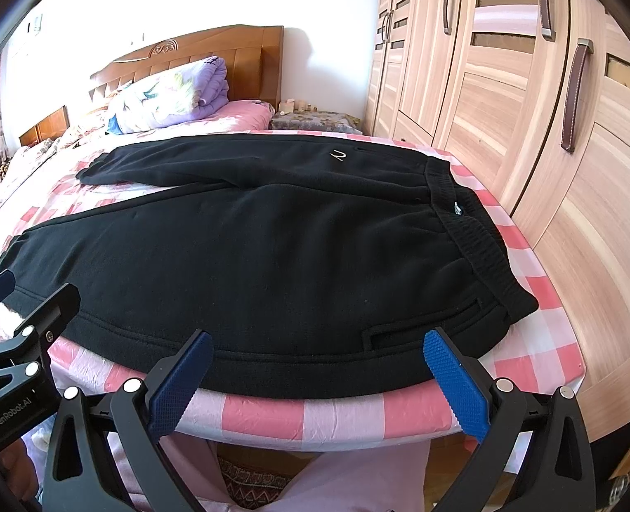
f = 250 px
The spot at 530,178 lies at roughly 31.0 cm from the camera.
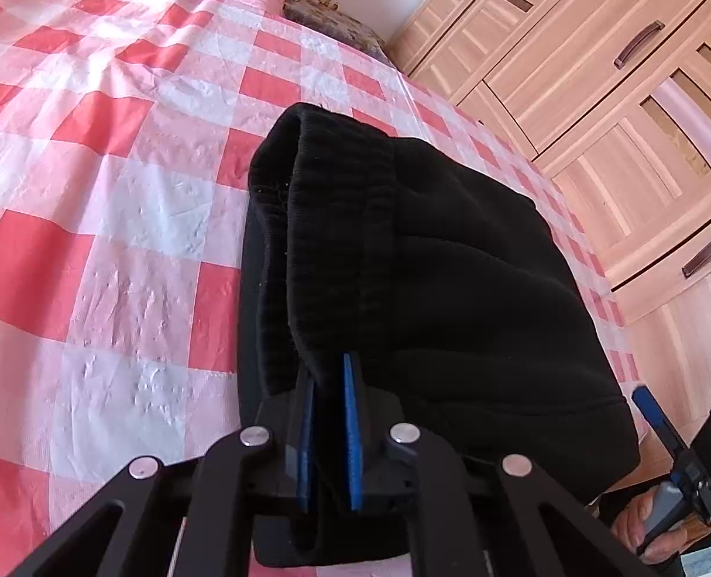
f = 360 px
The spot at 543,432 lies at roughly 15.7 cm from the camera.
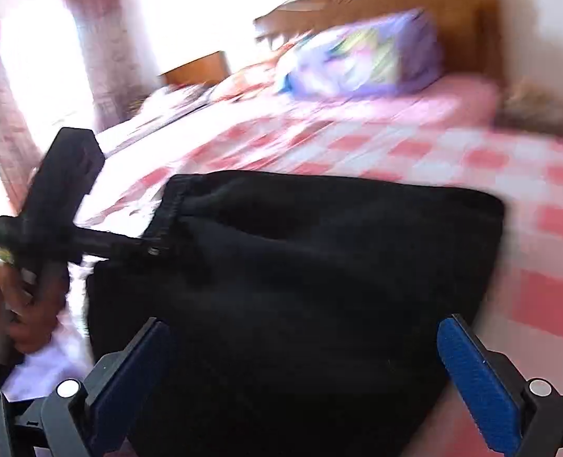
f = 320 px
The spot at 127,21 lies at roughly 325.9 cm from the camera.
